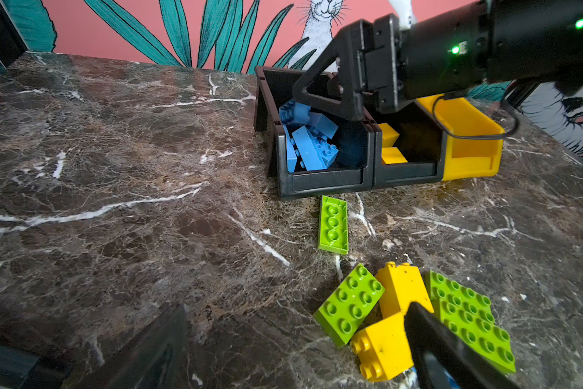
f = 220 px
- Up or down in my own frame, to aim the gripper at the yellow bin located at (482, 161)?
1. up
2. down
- 2
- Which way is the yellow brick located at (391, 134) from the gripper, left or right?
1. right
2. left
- 1
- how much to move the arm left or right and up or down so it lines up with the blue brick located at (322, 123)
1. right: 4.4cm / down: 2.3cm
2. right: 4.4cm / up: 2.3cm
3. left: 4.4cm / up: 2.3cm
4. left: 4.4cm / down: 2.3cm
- 2
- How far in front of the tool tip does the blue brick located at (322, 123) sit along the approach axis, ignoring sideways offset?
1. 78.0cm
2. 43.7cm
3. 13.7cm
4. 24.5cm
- 4
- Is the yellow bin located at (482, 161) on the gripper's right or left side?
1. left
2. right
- 2
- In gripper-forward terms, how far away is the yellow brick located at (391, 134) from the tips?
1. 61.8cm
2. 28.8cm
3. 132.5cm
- 2
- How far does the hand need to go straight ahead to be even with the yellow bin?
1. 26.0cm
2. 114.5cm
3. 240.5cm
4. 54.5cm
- 1
